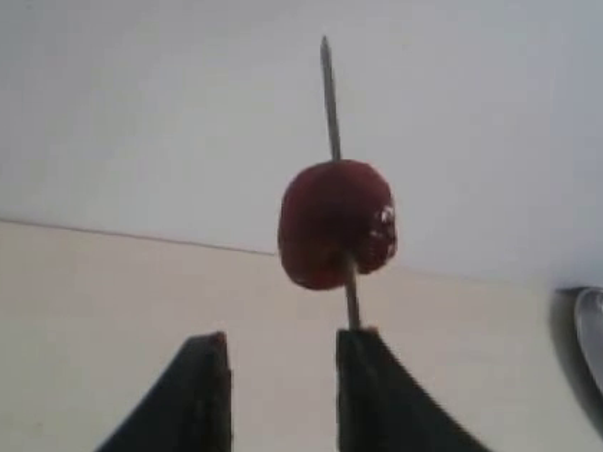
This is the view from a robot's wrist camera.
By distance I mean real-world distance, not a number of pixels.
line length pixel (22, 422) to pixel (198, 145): 15 cm
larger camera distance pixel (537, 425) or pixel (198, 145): Pixel (537, 425)
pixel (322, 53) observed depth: 31 cm
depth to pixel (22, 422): 30 cm
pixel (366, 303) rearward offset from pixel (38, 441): 21 cm
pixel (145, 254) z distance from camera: 41 cm
